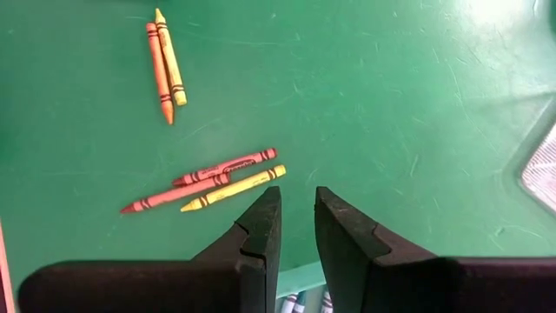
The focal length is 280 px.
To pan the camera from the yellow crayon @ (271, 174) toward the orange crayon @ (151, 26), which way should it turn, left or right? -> left
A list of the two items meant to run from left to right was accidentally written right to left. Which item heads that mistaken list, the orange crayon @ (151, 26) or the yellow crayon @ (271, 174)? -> the yellow crayon
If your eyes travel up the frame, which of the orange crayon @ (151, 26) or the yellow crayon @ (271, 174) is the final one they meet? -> the orange crayon
